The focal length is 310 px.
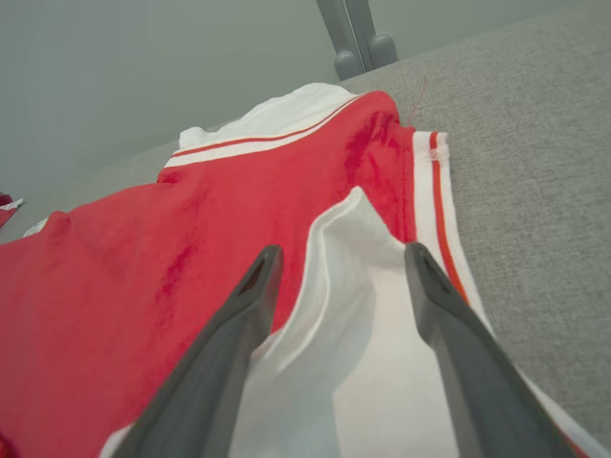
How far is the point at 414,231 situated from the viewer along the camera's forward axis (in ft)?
0.421

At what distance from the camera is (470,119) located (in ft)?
0.518

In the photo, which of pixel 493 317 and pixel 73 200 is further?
pixel 73 200

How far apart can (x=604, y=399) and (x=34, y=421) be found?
23.7cm

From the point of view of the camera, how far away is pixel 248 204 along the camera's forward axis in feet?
0.595

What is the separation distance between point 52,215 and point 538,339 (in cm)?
33.4

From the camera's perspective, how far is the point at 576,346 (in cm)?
8.9

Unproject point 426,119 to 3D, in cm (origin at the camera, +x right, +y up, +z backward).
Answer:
(6.8, 6.2, -17.2)

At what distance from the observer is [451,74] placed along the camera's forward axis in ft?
0.620

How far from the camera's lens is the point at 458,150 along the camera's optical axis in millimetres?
149

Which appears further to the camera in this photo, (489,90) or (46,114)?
(46,114)

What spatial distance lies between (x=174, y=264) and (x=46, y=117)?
0.637 meters

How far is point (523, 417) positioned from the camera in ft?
0.175

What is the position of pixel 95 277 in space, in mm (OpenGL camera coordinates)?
(-131, -31, -204)

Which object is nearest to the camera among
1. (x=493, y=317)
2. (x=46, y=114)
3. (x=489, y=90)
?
(x=493, y=317)

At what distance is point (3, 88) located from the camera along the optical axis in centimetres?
55.3

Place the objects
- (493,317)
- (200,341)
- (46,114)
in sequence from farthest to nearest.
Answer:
(46,114)
(493,317)
(200,341)

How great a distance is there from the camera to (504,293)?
0.346 feet

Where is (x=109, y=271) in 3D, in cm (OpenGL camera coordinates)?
(-12.0, -2.6, -20.0)

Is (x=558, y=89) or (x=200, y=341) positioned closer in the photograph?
(x=200, y=341)

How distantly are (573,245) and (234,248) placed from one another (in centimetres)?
14.6

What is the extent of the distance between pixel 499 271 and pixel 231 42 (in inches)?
19.57

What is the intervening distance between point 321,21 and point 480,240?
1.451 feet
